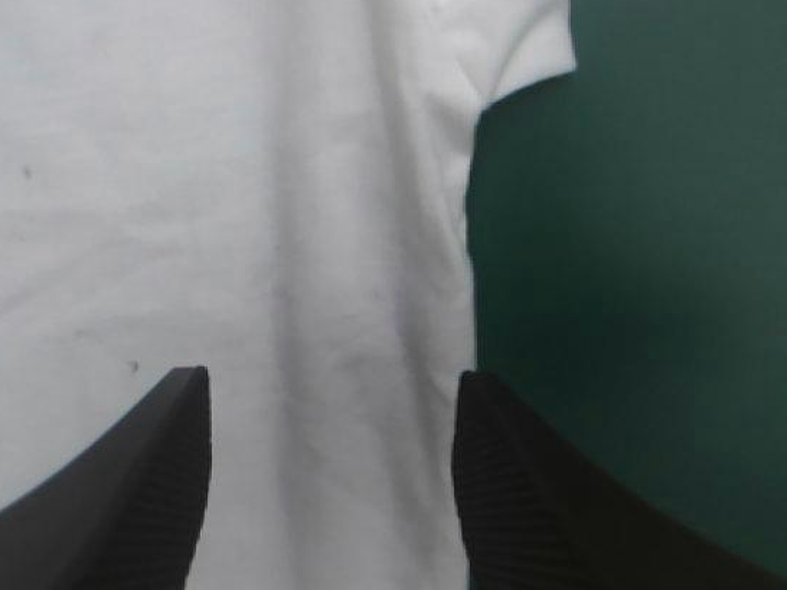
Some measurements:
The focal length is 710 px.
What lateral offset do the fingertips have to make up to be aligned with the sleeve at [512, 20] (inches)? right 1.4
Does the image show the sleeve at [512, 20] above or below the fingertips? above
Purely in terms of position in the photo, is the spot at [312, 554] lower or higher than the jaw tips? lower
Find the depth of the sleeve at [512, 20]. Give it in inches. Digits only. 5.5
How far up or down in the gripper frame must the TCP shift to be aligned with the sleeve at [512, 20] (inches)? up 2.5
